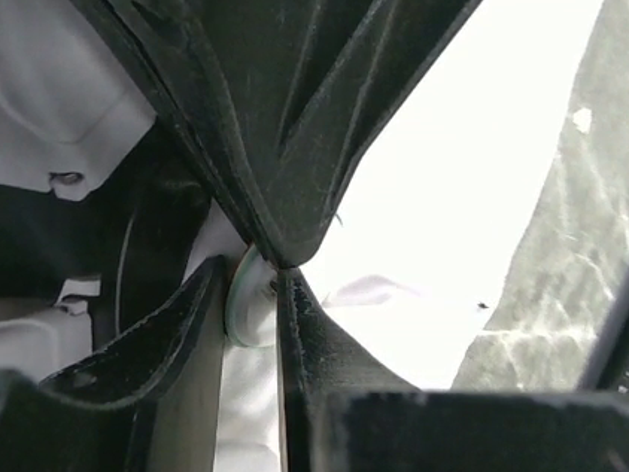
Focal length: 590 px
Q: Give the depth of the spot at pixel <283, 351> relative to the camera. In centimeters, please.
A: Its depth is about 9.0 cm.
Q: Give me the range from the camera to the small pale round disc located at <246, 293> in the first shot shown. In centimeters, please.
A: I'd say 14.0 cm.
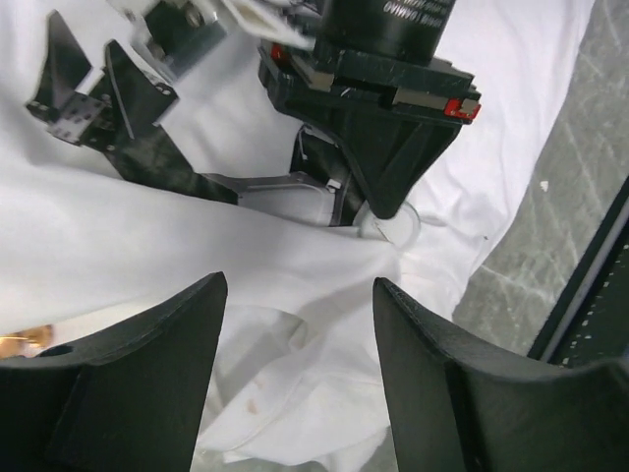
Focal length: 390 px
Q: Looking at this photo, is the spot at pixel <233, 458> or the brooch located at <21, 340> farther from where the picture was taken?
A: Farther: the spot at pixel <233, 458>
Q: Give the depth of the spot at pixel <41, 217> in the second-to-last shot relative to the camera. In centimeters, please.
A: Roughly 12.0 cm from the viewpoint.
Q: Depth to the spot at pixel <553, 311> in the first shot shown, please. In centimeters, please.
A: Its depth is about 24.4 cm.
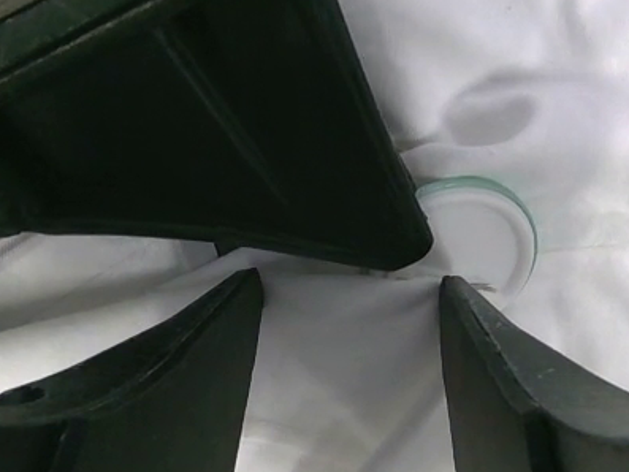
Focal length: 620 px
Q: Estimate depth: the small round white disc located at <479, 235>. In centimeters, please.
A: The small round white disc located at <479, 235> sits about 14.4 cm away.
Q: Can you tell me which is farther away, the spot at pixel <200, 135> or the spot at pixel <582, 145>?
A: The more distant is the spot at pixel <582, 145>.
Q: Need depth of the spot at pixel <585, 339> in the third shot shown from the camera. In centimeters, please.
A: Its depth is about 15.4 cm.
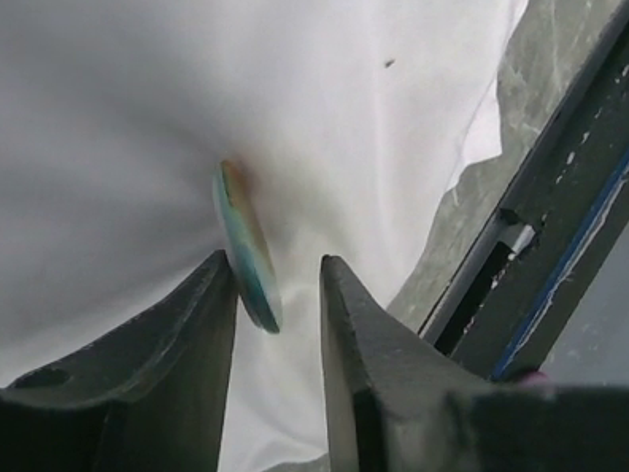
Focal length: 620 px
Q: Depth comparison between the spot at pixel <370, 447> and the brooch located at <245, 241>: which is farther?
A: The brooch located at <245, 241> is more distant.
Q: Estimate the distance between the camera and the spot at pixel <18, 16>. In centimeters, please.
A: Around 11.4 cm.
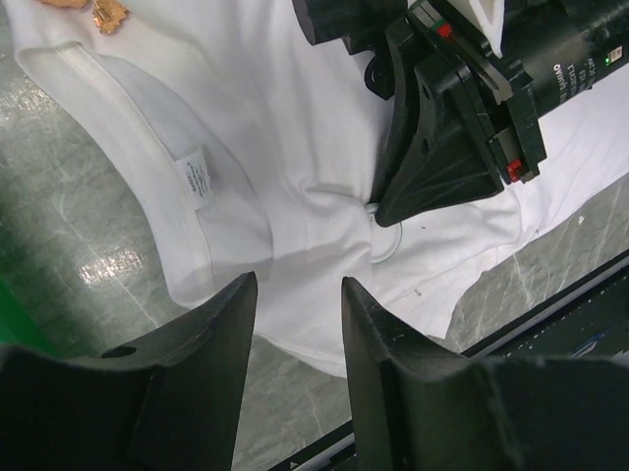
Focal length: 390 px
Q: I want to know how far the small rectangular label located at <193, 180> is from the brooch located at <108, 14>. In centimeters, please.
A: Close to 9.0 cm.
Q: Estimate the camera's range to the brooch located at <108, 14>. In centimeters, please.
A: 18.3 cm.
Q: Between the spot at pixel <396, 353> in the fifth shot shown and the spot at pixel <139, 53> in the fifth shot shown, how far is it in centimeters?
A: My estimate is 19.7 cm.
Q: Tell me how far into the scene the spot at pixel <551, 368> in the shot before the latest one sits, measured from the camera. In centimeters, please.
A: 42.4 cm or so.
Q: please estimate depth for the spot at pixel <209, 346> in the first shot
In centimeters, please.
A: Approximately 10.5 cm.
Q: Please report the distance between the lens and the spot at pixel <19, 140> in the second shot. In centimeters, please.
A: It's 19.7 cm away.
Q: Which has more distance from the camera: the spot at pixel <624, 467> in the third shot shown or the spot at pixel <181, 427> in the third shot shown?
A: The spot at pixel <181, 427> in the third shot shown is the farther one.
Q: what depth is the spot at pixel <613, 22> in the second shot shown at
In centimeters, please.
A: 33.7 cm from the camera.
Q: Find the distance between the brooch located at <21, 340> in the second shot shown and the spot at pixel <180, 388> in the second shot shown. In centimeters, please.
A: approx 16.2 cm
